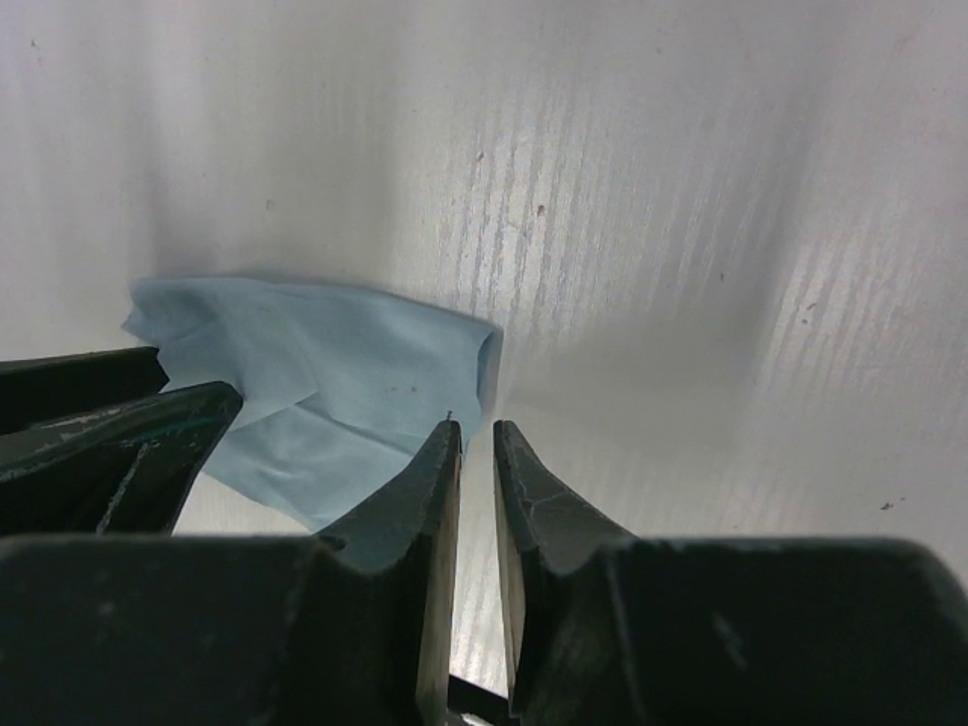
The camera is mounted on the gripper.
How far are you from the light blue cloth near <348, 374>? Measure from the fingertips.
Approximately 5.5cm.
